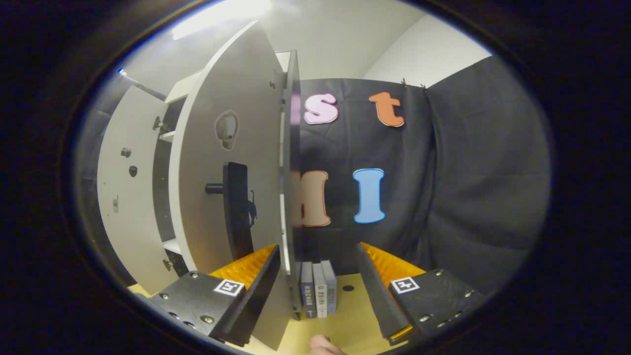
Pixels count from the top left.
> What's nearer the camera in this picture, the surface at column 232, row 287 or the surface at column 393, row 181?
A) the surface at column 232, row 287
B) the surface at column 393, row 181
A
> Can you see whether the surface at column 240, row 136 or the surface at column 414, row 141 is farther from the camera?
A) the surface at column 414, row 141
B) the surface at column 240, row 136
A
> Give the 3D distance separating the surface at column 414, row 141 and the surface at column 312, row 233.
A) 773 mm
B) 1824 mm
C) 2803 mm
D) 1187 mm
A
